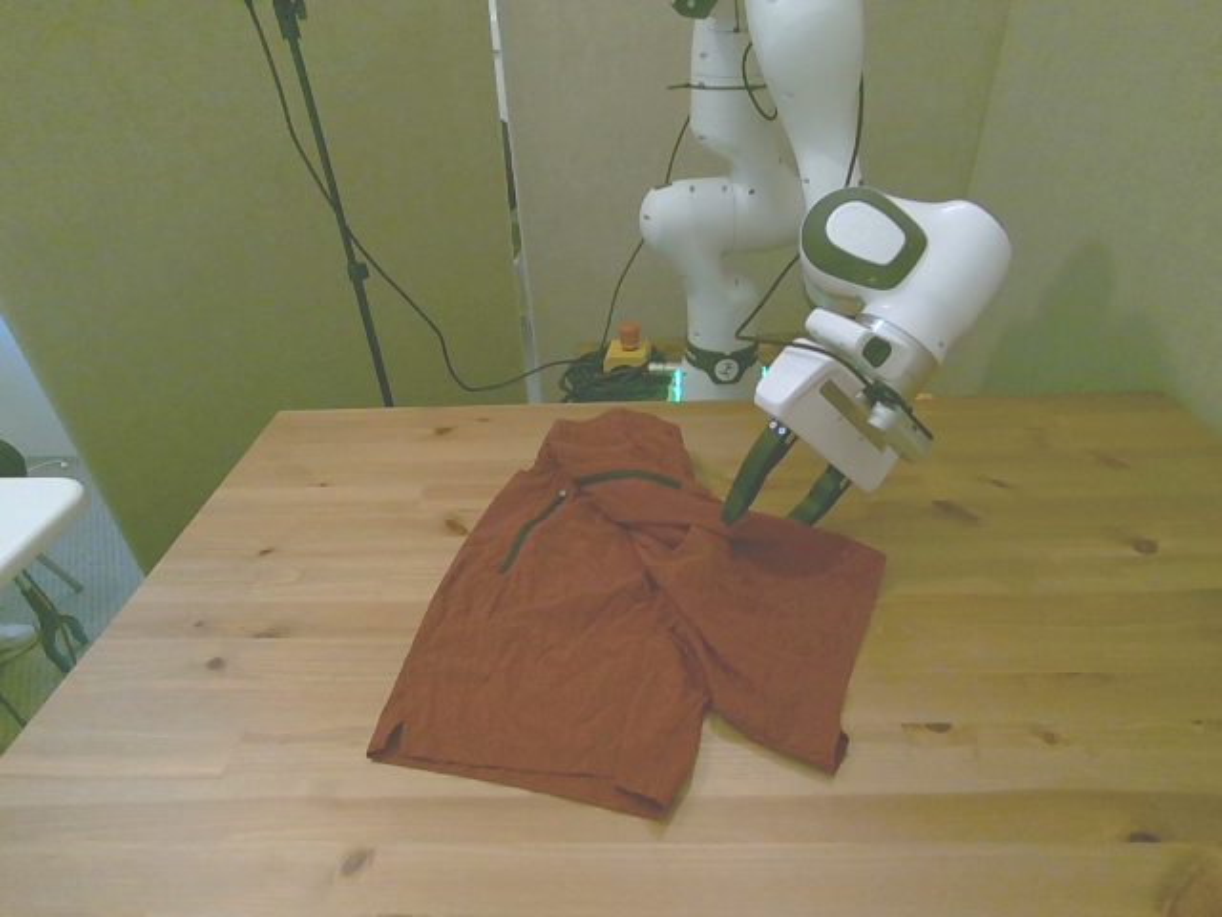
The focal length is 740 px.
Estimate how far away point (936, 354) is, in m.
0.64
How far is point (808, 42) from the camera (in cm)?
68.9
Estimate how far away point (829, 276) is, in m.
0.67
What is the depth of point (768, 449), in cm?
65.0
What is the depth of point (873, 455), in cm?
70.7
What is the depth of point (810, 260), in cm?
67.1
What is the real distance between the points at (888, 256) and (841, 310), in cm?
10.8
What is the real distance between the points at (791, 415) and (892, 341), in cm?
11.1
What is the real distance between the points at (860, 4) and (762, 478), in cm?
45.4
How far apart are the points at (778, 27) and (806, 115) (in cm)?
9.1
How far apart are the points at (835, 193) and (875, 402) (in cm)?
19.0
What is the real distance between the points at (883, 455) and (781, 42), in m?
0.40
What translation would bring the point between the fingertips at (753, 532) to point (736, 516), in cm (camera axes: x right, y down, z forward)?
-2.3, -1.8, -4.0
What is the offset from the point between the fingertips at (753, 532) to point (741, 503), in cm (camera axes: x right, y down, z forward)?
-1.8, -3.0, -4.1
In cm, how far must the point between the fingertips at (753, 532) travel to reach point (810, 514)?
6.1
